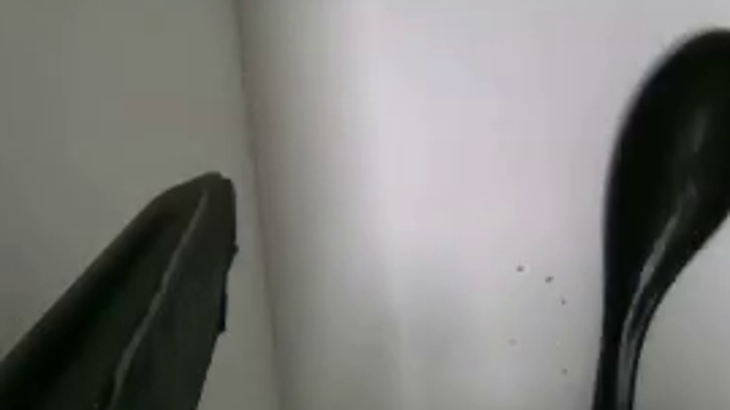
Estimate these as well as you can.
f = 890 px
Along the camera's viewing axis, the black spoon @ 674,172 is 22 centimetres out.
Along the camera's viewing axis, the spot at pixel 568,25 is 24 centimetres out.
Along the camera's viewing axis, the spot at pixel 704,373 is 22 centimetres out.
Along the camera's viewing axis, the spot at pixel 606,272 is 22 centimetres out.
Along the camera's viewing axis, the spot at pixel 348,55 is 25 centimetres out.
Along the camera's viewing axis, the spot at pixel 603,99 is 23 centimetres out.
